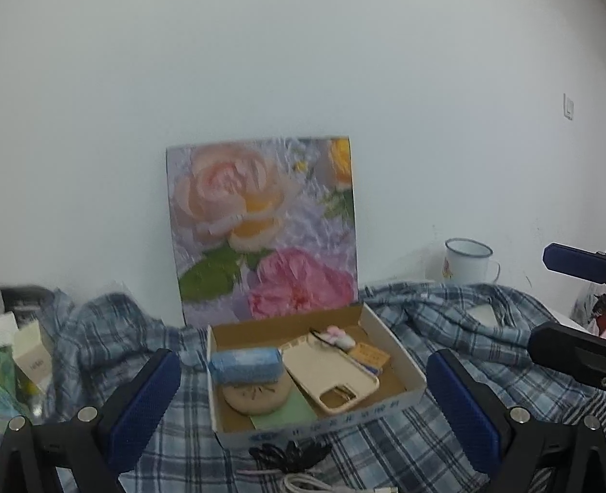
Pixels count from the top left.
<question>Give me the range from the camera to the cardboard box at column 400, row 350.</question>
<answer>Around 35.2 centimeters.</answer>
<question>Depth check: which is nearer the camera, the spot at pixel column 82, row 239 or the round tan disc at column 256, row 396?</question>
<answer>The round tan disc at column 256, row 396.</answer>
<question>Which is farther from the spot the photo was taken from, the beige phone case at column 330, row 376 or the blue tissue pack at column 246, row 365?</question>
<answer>The beige phone case.</answer>
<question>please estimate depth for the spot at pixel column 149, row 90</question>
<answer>Around 39.0 centimeters.</answer>
